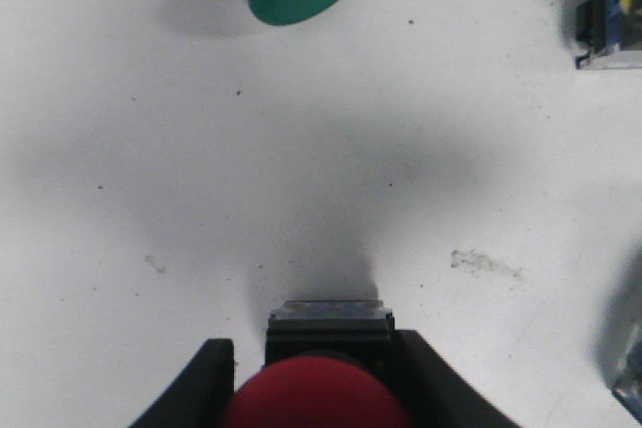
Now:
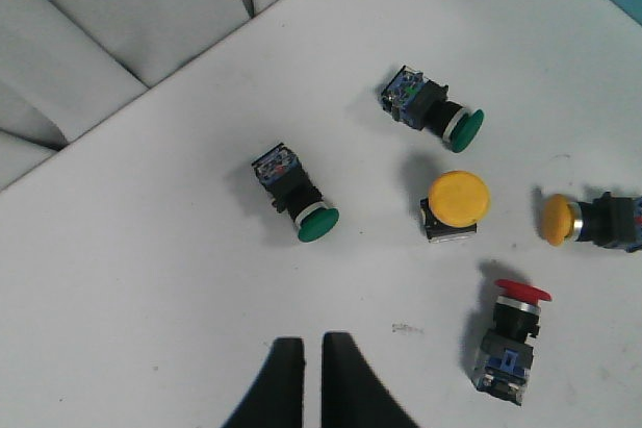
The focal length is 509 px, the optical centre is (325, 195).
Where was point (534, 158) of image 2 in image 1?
out of view
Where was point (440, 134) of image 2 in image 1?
out of view
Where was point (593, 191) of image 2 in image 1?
out of view
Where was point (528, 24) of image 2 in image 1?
out of view
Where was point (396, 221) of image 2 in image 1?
[506, 3]
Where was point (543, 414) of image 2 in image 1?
out of view
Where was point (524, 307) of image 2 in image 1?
out of view
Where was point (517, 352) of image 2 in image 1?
out of view
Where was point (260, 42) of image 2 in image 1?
out of view
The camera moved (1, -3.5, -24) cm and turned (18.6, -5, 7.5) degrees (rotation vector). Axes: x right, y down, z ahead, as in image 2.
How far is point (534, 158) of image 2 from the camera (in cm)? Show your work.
In image 1: out of view, so can't triangulate
Depth by eye ≈ 41.2 cm
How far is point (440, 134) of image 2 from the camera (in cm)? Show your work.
In image 1: out of view, so can't triangulate
Depth by eye ≈ 40.4 cm
